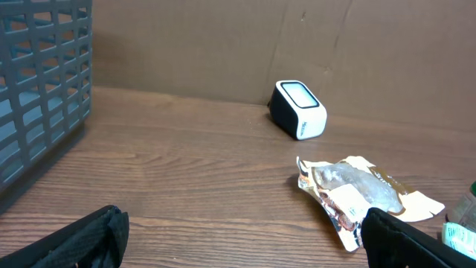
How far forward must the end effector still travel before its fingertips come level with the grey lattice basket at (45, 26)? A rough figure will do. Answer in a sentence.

I'd say 20 centimeters.

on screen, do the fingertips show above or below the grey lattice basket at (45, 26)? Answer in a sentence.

The fingertips appear below the grey lattice basket at (45, 26) in the image.

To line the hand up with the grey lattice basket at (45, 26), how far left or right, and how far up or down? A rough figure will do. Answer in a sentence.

Jog 20 centimeters left and 6 centimeters up.

